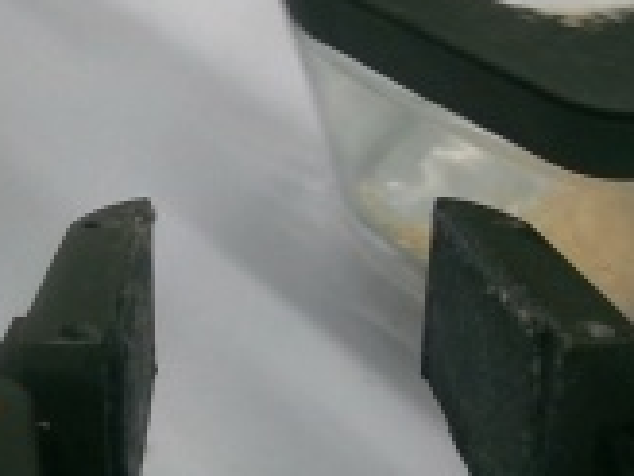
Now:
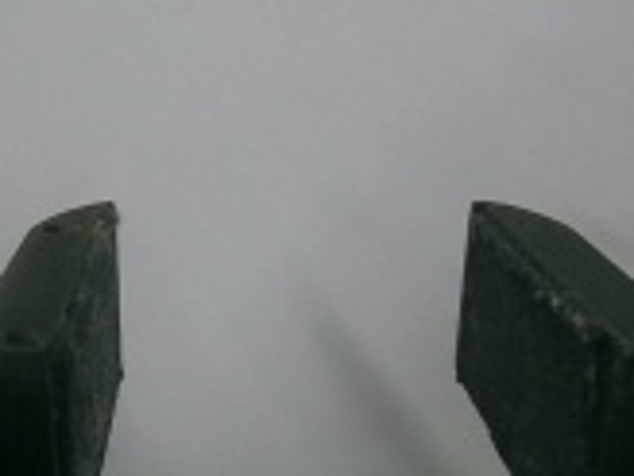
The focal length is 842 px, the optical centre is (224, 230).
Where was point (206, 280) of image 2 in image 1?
[9, 274]
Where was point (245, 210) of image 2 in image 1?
[33, 215]
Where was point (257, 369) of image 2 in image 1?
hidden
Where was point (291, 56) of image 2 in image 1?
[58, 93]
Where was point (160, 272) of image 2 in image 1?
out of view
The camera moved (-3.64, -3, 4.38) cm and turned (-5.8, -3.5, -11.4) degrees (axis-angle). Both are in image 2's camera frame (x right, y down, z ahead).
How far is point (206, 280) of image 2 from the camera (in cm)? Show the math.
In image 1: (9, 274)
Lens distortion: small
Corrected for the turn = (9, 274) rotated by (5.8, 3.5, 11.4) degrees = (66, 151)
Parallax in x = 66 − 206 = -140 px
Pixels from centre = 66 − 224 = -158 px
Depth = (focal length × move right − pixels from centre × move ahead) ÷ parallax = (842 × (-3.64) − (-158) × 4.38) ÷ (-140) = (-3064.88 − (-692.04)) ÷ (-140) = -2372.84 ÷ (-140) = 16.9 cm
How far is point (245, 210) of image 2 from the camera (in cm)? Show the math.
In image 1: (33, 215)
Lens distortion: small
Corrected for the turn = (33, 215) rotated by (5.8, 3.5, 11.4) degrees = (100, 98)
Parallax in x = 100 − 245 = -145 px
Pixels from centre = 100 − 224 = -124 px
Depth = (focal length × move right − pixels from centre × move ahead) ÷ parallax = (842 × (-3.64) − (-124) × 4.38) ÷ (-145) = (-3064.88 − (-543.12)) ÷ (-145) = -2521.76 ÷ (-145) = 17.4 cm
